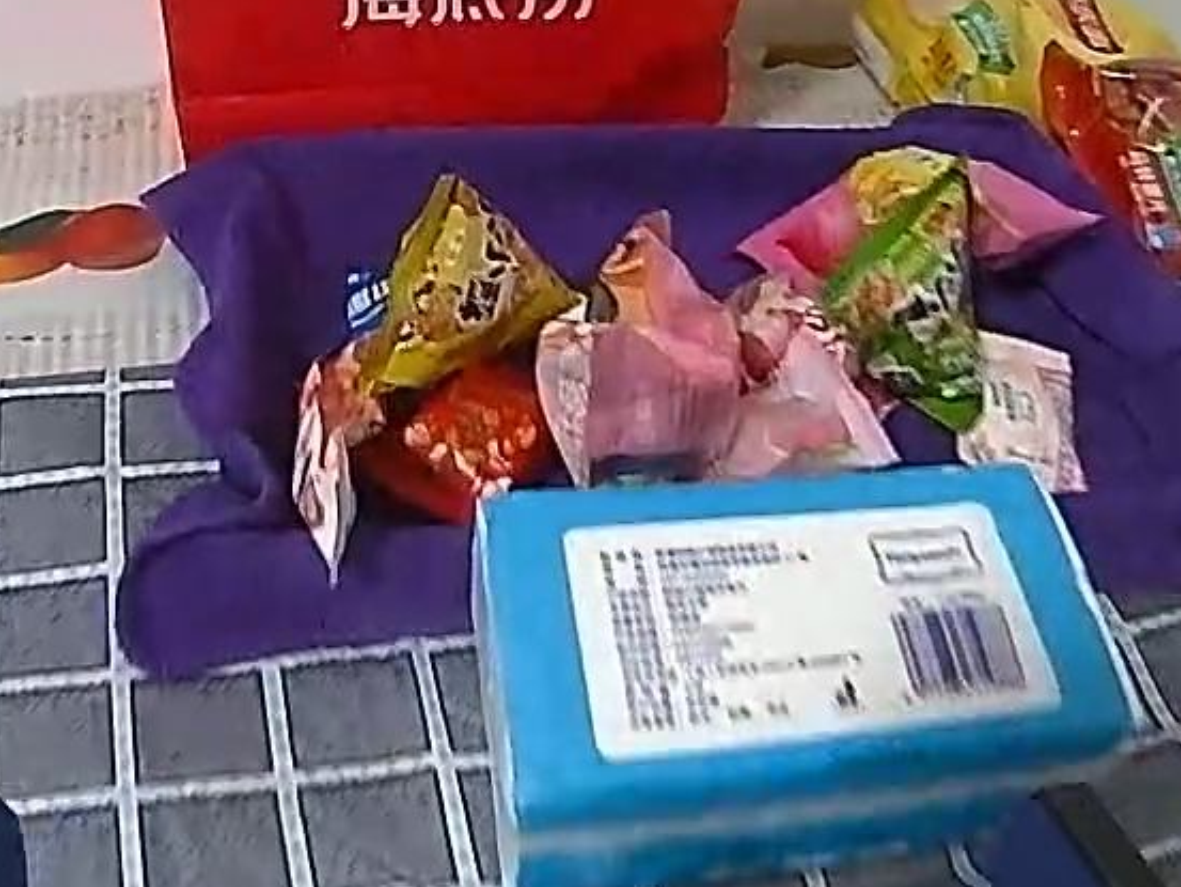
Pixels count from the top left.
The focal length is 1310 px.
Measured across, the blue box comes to 0.097 m.
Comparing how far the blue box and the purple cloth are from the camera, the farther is the purple cloth.
